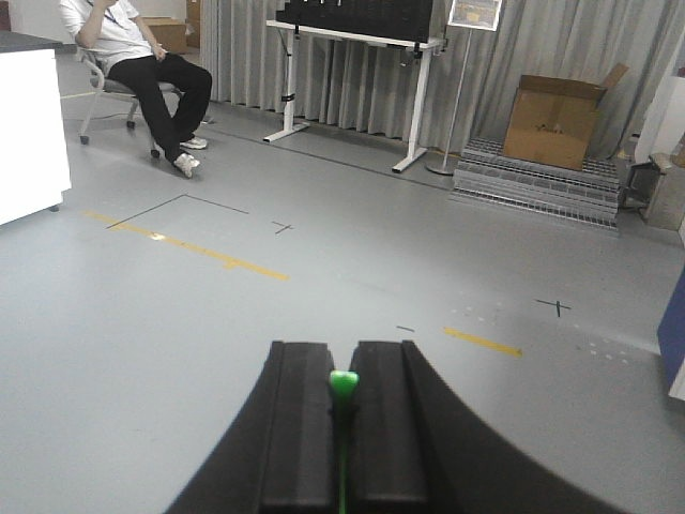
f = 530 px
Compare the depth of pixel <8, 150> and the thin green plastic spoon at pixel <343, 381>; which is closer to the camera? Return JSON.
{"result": "thin green plastic spoon at pixel <343, 381>"}

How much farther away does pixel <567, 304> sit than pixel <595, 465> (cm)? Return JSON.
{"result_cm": 76}

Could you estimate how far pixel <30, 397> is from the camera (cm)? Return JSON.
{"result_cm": 145}

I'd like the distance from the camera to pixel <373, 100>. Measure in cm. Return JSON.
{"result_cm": 416}

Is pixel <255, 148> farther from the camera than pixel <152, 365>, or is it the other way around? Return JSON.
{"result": "pixel <255, 148>"}

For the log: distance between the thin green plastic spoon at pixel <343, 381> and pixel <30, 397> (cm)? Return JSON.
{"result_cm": 164}

